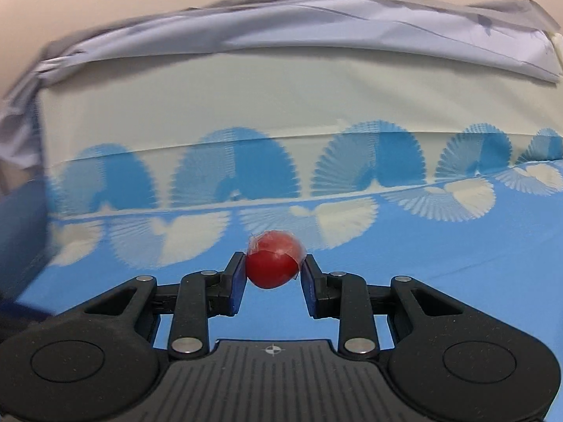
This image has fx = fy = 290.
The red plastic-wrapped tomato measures 1.0 inches across.
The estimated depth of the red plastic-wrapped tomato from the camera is 5.2 inches.
